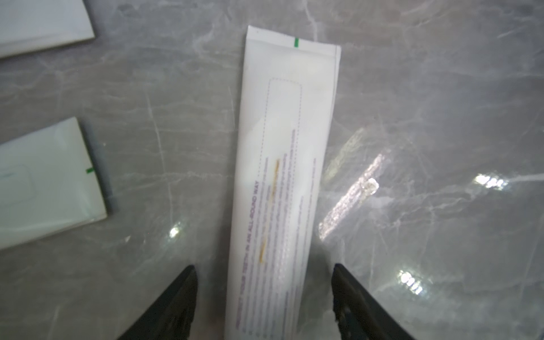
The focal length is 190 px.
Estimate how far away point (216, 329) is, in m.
0.097
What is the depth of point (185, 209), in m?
0.098
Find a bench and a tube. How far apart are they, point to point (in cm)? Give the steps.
Bench: pixel (427, 102), depth ≈ 10.4 cm
Tube: pixel (282, 165), depth ≈ 9.0 cm
Difference in the image plane ≈ 8.7 cm
Depth difference = 10.4 − 9.0 = 1.4 cm
Straight-line distance = √(difference in the image plane² + depth difference²) = √(8.7² + 1.4²) = 8.8 cm
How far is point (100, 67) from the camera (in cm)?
9.8
